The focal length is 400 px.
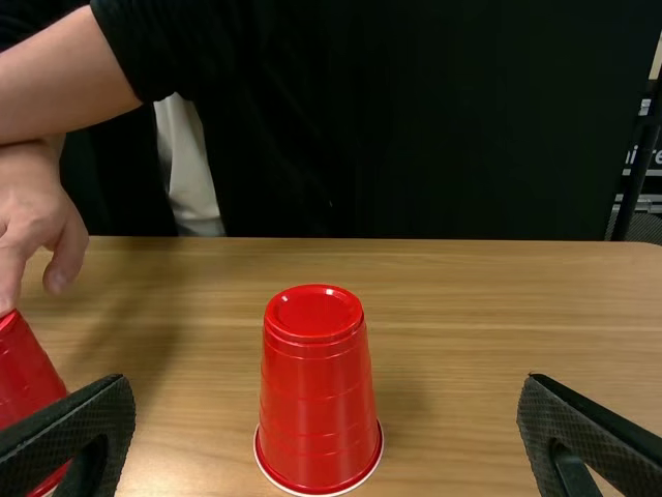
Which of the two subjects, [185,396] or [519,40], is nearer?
[185,396]

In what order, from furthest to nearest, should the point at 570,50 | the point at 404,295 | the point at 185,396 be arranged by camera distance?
the point at 570,50 → the point at 404,295 → the point at 185,396

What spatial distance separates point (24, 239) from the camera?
0.302 m

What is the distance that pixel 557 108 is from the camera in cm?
87.1

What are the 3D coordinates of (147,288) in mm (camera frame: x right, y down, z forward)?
(-225, 48, 509)

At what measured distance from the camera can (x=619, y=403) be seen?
0.324m

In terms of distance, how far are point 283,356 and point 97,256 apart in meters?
0.487

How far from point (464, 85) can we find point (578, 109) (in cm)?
29.2

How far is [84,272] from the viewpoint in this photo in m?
0.552

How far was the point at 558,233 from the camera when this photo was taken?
3.355 feet

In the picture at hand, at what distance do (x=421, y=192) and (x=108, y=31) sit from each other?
668 mm

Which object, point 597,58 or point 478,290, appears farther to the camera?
point 597,58

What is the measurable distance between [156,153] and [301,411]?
527 mm

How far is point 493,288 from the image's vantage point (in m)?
0.493

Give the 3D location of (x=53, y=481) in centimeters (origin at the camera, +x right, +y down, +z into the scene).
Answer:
(-18.3, 15.6, 26.8)

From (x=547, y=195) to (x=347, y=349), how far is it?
2.982 ft

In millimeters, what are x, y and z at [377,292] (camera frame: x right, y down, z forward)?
(64, 51, 490)

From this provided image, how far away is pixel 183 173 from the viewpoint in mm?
630

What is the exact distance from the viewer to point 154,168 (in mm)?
642

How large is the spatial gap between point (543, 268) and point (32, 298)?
657 millimetres

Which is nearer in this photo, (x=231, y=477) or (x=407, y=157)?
(x=231, y=477)

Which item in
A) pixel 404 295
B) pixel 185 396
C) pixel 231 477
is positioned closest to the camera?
pixel 231 477

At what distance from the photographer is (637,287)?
0.489 meters
